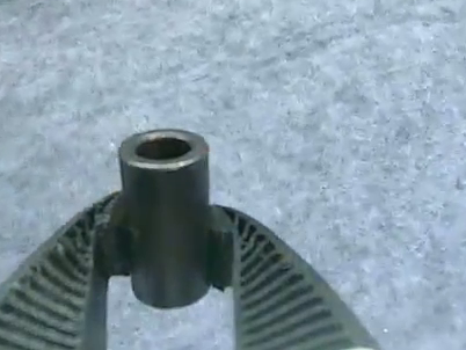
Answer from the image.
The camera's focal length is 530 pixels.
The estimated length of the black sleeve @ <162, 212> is 0.038 metres.
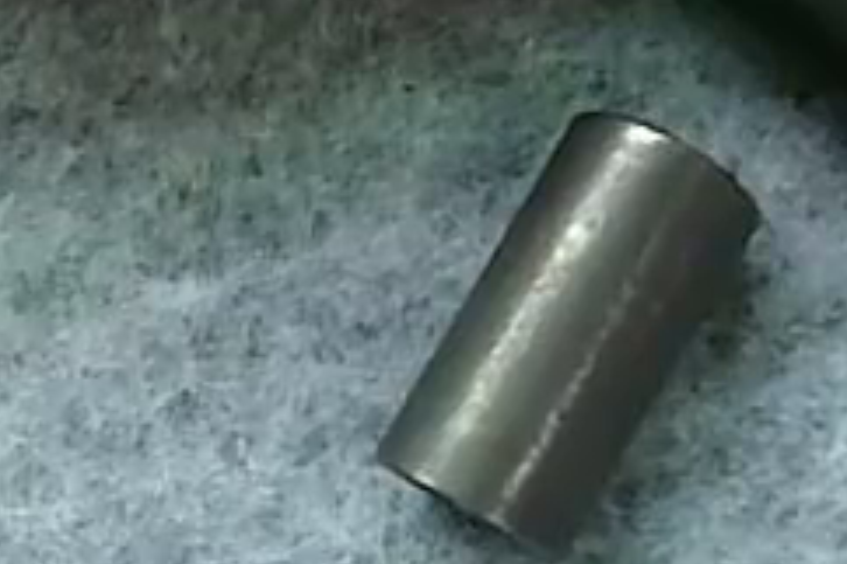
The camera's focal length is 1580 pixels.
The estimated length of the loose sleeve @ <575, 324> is 0.033 metres.
